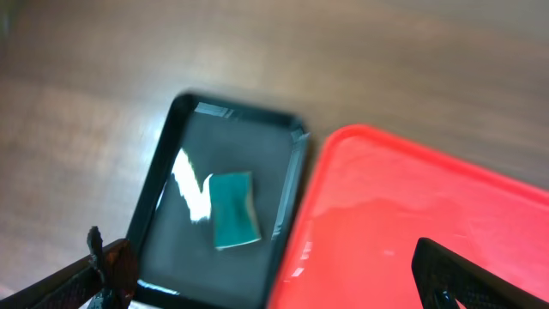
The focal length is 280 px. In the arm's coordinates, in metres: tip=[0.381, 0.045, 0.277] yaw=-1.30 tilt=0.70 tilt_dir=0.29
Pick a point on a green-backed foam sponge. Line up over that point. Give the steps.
Green-backed foam sponge: at (235, 219)
Going straight down, the gripper lands at: (277, 232)
Gap right in the image: about -0.051 m
Gap up in the image: about 0.016 m
Image right, in the arm's axes = (cos(yaw), sin(yaw)) = (cos(-1.30), sin(-1.30)) = (0.267, -0.964)
Image up, in the arm's axes = (-sin(yaw), cos(yaw)) = (0.964, 0.267)
Move = gap right * image right + gap up * image up = -0.051 * (0.267, -0.964) + 0.016 * (0.964, 0.267) = (0.002, 0.053) m
Target = tip + move = (0.381, 0.045) + (0.002, 0.053) = (0.383, 0.098) m
Length of the move = sqrt(0.002^2 + 0.053^2) = 0.053 m
Lined up before moving (within 0.02 m)? 0.053 >= 0.02, so no
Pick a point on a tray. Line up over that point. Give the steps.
Tray: at (235, 137)
Going straight down, the gripper lands at: (277, 232)
Gap right in the image: about -0.061 m
Gap up in the image: about 0.131 m
Image right, in the arm's axes = (cos(yaw), sin(yaw)) = (cos(-1.30), sin(-1.30)) = (0.267, -0.964)
Image up, in the arm's axes = (-sin(yaw), cos(yaw)) = (0.964, 0.267)
Move = gap right * image right + gap up * image up = -0.061 * (0.267, -0.964) + 0.131 * (0.964, 0.267) = (0.110, 0.094) m
Target = tip + move = (0.381, 0.045) + (0.110, 0.094) = (0.491, 0.139) m
Length of the move = sqrt(0.110^2 + 0.094^2) = 0.145 m
Lined up before moving (within 0.02 m)? 0.145 >= 0.02, so no
